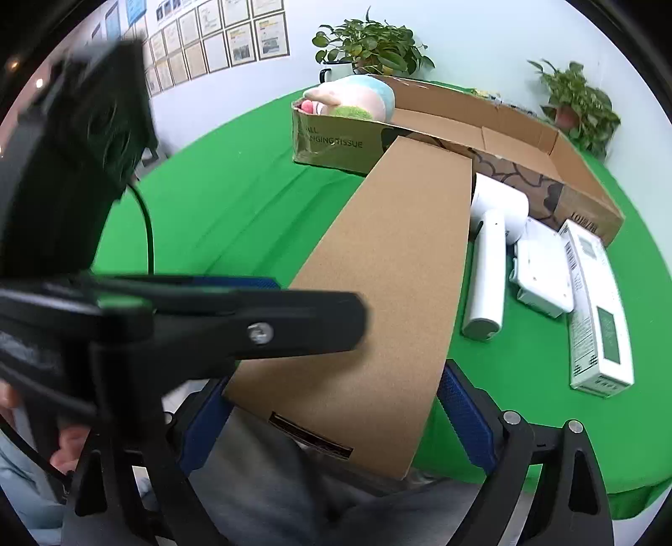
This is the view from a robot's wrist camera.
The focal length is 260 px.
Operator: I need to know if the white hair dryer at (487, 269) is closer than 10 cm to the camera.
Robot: no
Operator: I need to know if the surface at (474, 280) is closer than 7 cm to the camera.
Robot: no
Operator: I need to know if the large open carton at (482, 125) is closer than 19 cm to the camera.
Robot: no
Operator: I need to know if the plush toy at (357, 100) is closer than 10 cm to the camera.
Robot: no
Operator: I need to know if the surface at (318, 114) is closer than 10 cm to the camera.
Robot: no
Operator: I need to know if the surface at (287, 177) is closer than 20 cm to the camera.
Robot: no
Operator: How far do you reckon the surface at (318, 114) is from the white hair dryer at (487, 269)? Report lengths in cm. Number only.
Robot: 25.4
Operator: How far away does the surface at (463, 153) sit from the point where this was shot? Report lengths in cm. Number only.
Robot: 22.6
